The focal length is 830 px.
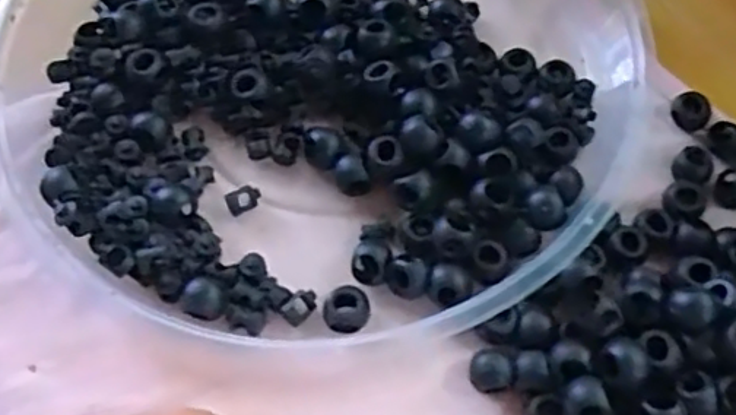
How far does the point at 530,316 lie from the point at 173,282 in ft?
0.392

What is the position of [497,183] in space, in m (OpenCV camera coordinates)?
(0.046, -0.009, 0.290)

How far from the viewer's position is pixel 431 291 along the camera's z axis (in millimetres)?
283

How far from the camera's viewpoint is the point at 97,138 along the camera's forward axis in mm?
313

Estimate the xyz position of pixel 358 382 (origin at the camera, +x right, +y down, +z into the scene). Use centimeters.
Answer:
(-0.2, 5.6, 27.9)

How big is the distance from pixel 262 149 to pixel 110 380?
96 millimetres

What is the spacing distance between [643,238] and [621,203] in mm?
18

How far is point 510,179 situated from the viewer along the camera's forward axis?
11.46 inches

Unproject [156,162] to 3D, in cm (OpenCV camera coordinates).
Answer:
(-7.7, -1.7, 31.6)

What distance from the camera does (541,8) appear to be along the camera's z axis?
343 millimetres

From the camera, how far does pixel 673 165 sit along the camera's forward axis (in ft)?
0.999

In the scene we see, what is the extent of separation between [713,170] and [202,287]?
0.191m

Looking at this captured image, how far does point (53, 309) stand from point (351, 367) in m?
0.103

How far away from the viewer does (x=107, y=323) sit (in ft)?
0.954

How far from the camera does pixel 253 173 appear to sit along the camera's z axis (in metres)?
0.319

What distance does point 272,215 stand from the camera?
0.313 metres

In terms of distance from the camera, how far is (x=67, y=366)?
28.8 centimetres

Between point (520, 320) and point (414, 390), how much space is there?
0.042m
